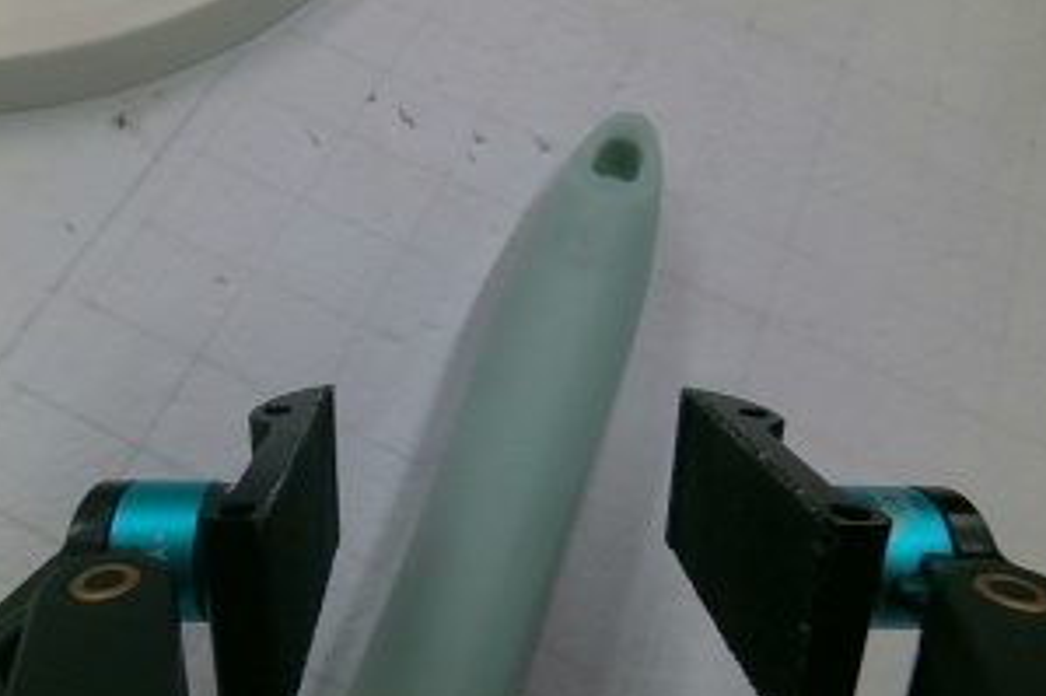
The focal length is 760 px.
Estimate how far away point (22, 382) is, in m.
0.136
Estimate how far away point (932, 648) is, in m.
0.065
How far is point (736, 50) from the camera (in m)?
0.184
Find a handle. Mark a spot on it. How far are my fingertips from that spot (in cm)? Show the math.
Where the fingertips would meet: pixel (498, 459), depth ≈ 11.4 cm
Handle: pixel (533, 463), depth ≈ 11.6 cm
Forward = object depth − fingertip depth = 11.6 − 11.4 = 0.2 cm
Right of the fingertips ≈ 0.6 cm
Down from the fingertips ≈ 0.1 cm
Straight-line distance = √(forward² + right² + down²) = √(0.2² + 0.6² + 0.1²) = 0.6 cm
